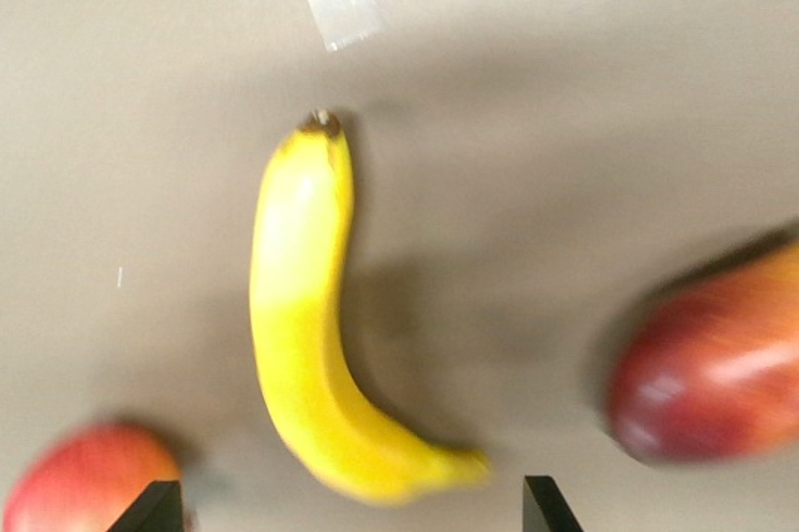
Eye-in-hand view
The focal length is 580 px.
Is it necessary for the red-orange fruit located at (x=88, y=489) to move right to become aligned with the motionless gripper?
Options: No | Yes
Yes
To get the banana located at (x=306, y=325) over to the red-orange fruit located at (x=88, y=489), would it have to go right or left in the image?
Options: right | left
left
The banana located at (x=306, y=325) doesn't move. Which direction in the frame, up or down, does the red-orange fruit located at (x=88, y=489) have to travel to reach it?
Options: down | up
up
In the direction the gripper is pointing, would moving 4.4 in take the fingertips beyond the banana located at (x=306, y=325)?
Options: No | Yes
Yes
